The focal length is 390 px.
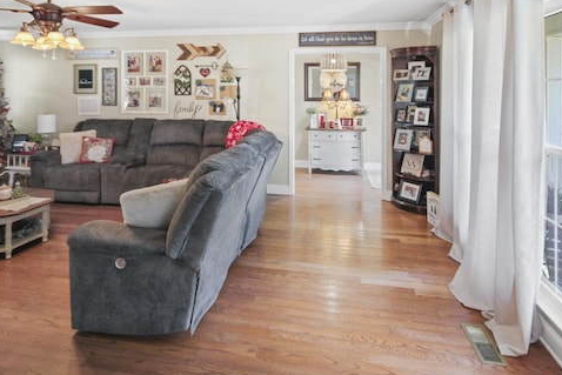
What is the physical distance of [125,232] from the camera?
7.22 feet

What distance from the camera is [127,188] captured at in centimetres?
507

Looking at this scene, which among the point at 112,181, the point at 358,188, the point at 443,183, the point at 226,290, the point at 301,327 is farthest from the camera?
the point at 358,188

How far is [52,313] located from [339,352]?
70.3 inches

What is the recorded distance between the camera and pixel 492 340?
2.31 m

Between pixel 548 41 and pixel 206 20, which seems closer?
pixel 548 41

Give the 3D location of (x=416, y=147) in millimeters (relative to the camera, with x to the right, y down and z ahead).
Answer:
(1669, -499, 4907)

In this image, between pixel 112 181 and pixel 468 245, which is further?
pixel 112 181

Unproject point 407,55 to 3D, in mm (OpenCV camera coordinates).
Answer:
(1545, -1619, 4823)

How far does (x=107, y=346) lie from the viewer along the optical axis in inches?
84.9

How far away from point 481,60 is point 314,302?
2.01m

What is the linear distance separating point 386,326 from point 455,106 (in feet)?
6.84

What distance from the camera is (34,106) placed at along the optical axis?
6.35 metres

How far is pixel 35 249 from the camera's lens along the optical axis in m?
3.52

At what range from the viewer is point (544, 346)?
88.8 inches

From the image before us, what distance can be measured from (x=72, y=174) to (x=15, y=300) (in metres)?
2.83

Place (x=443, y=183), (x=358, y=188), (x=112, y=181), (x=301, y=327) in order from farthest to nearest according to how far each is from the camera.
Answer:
(x=358, y=188) → (x=112, y=181) → (x=443, y=183) → (x=301, y=327)

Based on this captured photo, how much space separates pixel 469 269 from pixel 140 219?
7.20 ft

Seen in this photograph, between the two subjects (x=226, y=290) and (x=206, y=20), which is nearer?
(x=226, y=290)

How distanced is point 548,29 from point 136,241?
8.97ft

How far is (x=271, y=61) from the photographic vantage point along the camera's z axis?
567 cm

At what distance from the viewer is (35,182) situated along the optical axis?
523 cm

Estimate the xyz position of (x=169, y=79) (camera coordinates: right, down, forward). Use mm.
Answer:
(-1723, -1676, 5968)
